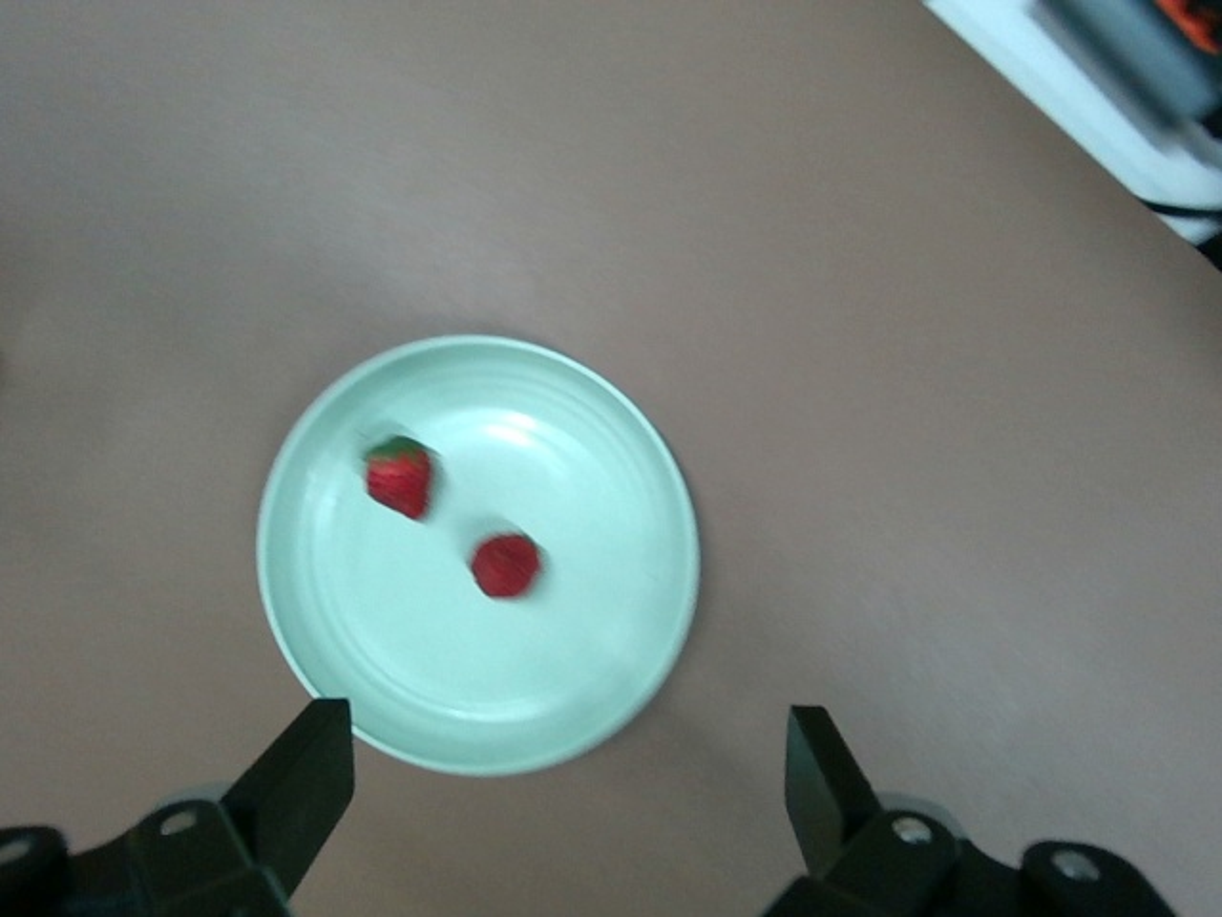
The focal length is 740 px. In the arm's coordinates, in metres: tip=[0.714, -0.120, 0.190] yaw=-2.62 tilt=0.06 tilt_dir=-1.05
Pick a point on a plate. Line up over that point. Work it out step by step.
Plate: at (461, 679)
Spot straight below the gripper: (596, 587)
Error right in the picture: about -0.066 m
Error up in the picture: about -0.043 m
Picture right, in the arm's axes = (cos(yaw), sin(yaw)) = (cos(-2.62), sin(-2.62)) = (-0.867, -0.498)
Picture up, in the arm's axes = (-sin(yaw), cos(yaw)) = (0.498, -0.867)
Move = error right * picture right + error up * picture up = -0.066 * (-0.867, -0.498) + (-0.043) * (0.498, -0.867) = (0.036, 0.070) m
Goal = tip + move = (0.714, -0.120) + (0.036, 0.070) = (0.750, -0.050) m
Length of the move = sqrt(0.036^2 + 0.070^2) = 0.079 m
Already lined up (within 0.02 m)? 0.079 >= 0.02, so no
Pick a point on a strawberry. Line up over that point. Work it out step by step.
Strawberry: at (396, 467)
Spot straight below the gripper: (596, 587)
Error right in the picture: about -0.087 m
Error up in the picture: about 0.060 m
Picture right, in the arm's axes = (cos(yaw), sin(yaw)) = (cos(-2.62), sin(-2.62)) = (-0.867, -0.498)
Picture up, in the arm's axes = (-sin(yaw), cos(yaw)) = (0.498, -0.867)
Move = error right * picture right + error up * picture up = -0.087 * (-0.867, -0.498) + 0.060 * (0.498, -0.867) = (0.105, -0.009) m
Goal = tip + move = (0.714, -0.120) + (0.105, -0.009) = (0.819, -0.129) m
Length of the move = sqrt(0.105^2 + (-0.009)^2) = 0.105 m
Already lined up (within 0.02 m)? 0.105 >= 0.02, so no
